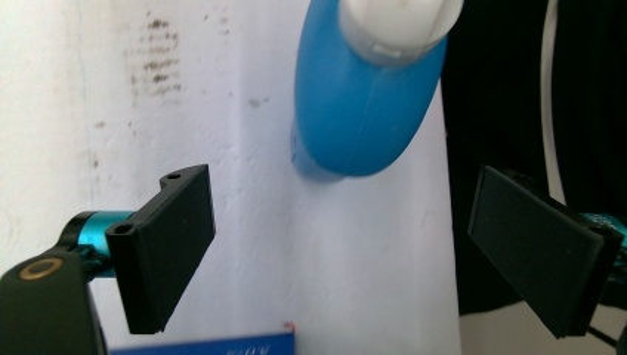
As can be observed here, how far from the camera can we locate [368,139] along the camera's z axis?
112 mm

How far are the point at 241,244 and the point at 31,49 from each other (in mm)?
231

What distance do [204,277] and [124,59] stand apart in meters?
0.190

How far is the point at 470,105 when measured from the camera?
0.359 metres

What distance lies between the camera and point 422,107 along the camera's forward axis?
0.114 metres

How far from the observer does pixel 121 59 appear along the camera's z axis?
26.2cm

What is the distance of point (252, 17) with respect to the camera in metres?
0.270

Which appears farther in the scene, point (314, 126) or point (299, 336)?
point (299, 336)

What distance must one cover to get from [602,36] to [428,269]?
0.912ft

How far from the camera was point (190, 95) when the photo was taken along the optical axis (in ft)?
0.869

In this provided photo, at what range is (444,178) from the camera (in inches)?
10.96

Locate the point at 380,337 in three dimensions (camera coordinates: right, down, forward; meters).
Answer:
(0.057, 0.135, 0.270)

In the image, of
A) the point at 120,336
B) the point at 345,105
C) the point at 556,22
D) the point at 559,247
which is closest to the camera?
the point at 559,247

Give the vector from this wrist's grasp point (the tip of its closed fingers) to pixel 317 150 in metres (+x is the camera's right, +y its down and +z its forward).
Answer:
(-0.008, -0.018, 0.007)

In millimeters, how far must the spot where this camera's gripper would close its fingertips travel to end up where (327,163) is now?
16

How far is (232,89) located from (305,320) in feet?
0.660

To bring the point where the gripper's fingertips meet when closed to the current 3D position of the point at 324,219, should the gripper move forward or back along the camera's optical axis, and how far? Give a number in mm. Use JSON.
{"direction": "forward", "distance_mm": 156}

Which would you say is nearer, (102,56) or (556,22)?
(102,56)

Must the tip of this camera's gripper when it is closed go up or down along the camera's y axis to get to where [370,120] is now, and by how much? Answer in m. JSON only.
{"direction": "up", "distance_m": 0.027}

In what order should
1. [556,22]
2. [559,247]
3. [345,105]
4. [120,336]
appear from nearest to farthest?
[559,247], [345,105], [120,336], [556,22]

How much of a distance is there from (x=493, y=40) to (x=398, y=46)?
326 millimetres

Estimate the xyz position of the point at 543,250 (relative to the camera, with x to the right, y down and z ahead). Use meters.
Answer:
(0.055, 0.017, 0.076)

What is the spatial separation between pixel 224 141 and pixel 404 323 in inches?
8.50

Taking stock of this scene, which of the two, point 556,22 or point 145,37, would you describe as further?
point 556,22

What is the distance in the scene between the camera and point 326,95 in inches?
4.21

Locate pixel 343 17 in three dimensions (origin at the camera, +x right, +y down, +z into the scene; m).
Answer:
(0.008, -0.044, 0.088)

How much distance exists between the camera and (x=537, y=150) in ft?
1.135
